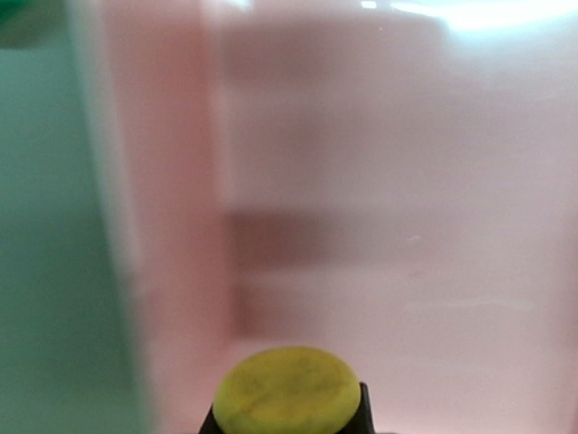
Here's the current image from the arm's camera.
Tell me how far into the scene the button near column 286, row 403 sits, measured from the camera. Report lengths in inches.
5.1

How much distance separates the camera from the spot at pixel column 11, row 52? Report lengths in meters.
0.297

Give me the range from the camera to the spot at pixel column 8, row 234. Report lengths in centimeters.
34.3

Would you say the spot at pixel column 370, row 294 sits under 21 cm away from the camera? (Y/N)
N.

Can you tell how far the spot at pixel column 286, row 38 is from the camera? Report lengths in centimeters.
26.3

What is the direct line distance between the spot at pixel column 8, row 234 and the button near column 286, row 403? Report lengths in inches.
11.0

